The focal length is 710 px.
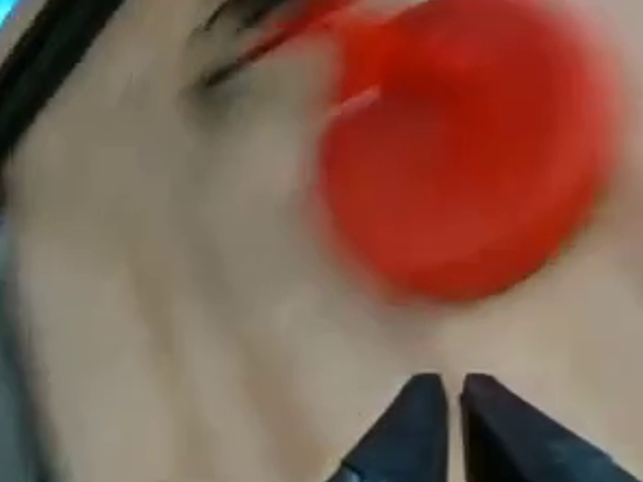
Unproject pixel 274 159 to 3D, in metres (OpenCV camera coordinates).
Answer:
(-0.026, -0.046, 0.414)

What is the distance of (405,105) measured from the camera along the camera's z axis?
321mm

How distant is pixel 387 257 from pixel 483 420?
215 millimetres

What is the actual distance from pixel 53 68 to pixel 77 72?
0.027 meters

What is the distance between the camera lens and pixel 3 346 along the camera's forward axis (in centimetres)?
53.9

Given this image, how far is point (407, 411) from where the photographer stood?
0.088 meters

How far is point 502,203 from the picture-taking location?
0.892ft

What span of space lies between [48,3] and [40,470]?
395 millimetres

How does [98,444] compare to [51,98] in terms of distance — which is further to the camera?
[51,98]

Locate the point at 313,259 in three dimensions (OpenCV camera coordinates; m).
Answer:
(-0.003, 0.010, 0.365)

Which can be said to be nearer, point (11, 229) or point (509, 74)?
point (509, 74)

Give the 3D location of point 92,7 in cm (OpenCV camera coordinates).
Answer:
(-18.6, -19.1, 61.0)

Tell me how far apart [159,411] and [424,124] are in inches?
8.68

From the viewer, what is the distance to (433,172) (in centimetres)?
29.8

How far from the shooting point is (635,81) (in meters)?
0.282

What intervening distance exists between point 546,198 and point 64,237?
0.388 m

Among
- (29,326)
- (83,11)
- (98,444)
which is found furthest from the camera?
(83,11)

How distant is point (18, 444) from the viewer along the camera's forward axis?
0.481m

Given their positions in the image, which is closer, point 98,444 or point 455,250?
point 455,250

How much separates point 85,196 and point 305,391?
0.917 ft

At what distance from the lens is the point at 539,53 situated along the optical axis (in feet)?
0.939

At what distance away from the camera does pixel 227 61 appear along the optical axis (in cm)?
47.5

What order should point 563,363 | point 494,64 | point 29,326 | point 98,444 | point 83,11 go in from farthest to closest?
point 83,11 > point 29,326 > point 98,444 > point 494,64 > point 563,363
